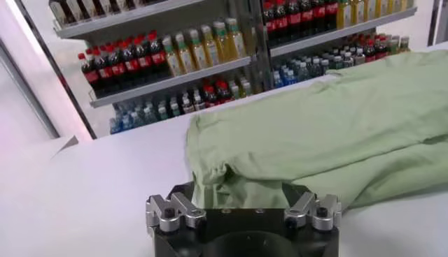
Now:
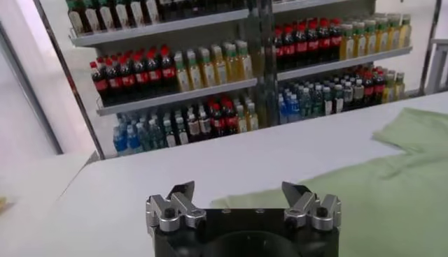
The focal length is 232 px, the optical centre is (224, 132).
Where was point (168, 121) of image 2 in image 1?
[163, 108]
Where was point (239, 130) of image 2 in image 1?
hidden
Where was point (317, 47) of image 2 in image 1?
[311, 17]
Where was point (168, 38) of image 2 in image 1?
[156, 23]
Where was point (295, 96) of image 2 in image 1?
[291, 71]
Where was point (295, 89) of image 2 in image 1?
[292, 64]
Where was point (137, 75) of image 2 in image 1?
[126, 62]
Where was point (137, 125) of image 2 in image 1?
[132, 114]
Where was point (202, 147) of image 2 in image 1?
[179, 123]
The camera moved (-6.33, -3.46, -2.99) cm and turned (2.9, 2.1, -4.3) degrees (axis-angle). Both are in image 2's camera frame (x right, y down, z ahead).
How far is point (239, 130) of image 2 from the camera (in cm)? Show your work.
In image 1: hidden, so can't triangulate
Estimated depth ≈ 141.0 cm
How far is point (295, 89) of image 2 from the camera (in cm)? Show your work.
In image 1: (292, 64)
Lens distortion: small
Without the rotation = (292, 64) rotated by (-2.9, -2.1, 4.3) degrees = (286, 82)
Shift in x = 286 − 295 = -9 px, too small to triangulate
Estimated depth ≈ 146.3 cm
